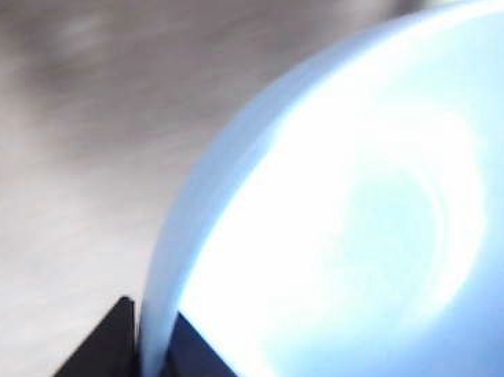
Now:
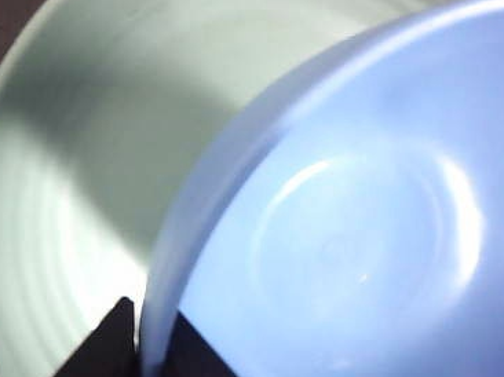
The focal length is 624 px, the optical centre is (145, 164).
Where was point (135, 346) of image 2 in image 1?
on the gripper
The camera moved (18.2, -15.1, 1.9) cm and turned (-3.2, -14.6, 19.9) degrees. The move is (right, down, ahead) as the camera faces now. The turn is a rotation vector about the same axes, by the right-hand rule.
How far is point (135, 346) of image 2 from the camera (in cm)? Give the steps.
In image 1: it moves with the camera, so can't triangulate
Depth by eye ≈ 10.7 cm
